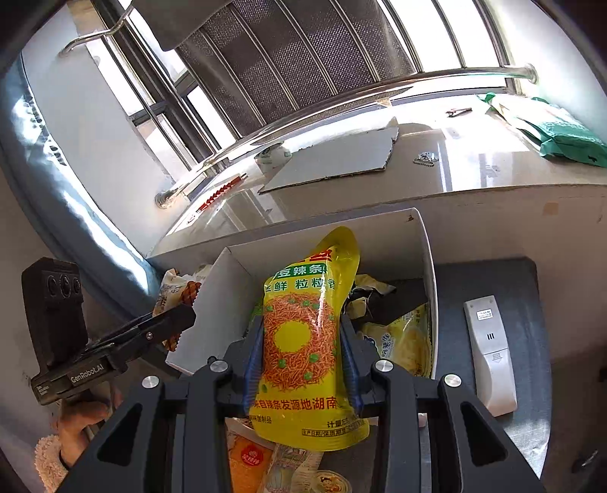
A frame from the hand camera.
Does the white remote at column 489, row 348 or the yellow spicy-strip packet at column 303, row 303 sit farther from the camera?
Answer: The white remote is farther.
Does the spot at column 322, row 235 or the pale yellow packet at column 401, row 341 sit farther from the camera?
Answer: The spot at column 322, row 235 is farther.
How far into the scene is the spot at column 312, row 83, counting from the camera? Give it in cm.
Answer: I'd say 52 cm.
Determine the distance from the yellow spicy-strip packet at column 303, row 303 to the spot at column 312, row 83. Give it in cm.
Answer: It's about 67 cm.
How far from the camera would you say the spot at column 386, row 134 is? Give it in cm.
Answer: Around 40 cm.
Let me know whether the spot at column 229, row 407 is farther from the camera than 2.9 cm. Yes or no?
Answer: Yes
